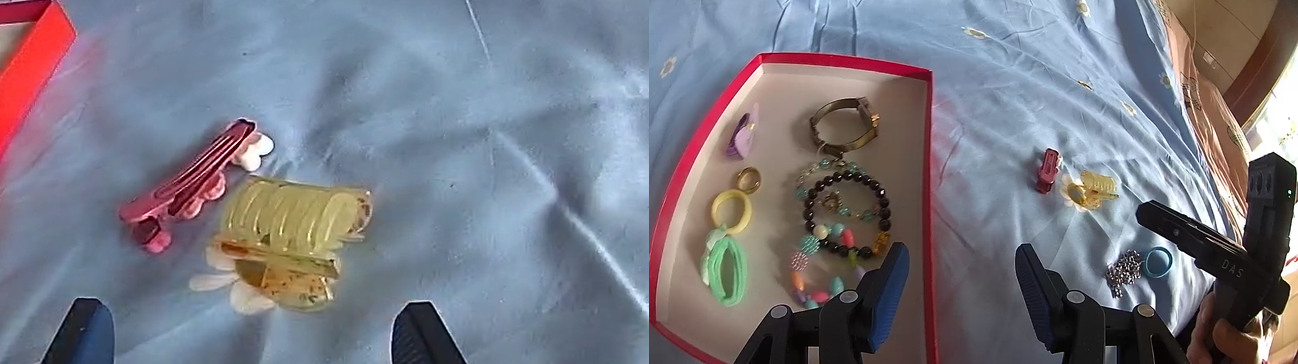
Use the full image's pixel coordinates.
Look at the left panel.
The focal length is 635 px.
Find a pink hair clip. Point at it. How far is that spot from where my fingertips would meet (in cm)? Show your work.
Where the fingertips would meet: pixel (253, 322), depth ≈ 12.9 cm
Pink hair clip: pixel (193, 185), depth ≈ 21.8 cm
Forward = object depth − fingertip depth = 21.8 − 12.9 = 8.9 cm
Right of the fingertips ≈ -2.0 cm
Down from the fingertips ≈ -2.4 cm
Total distance = √(forward² + right² + down²) = √(8.9² + (-2.0)² + (-2.4)²) = 9.4 cm
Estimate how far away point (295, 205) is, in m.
0.174
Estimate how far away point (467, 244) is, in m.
0.170
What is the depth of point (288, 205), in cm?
17.6
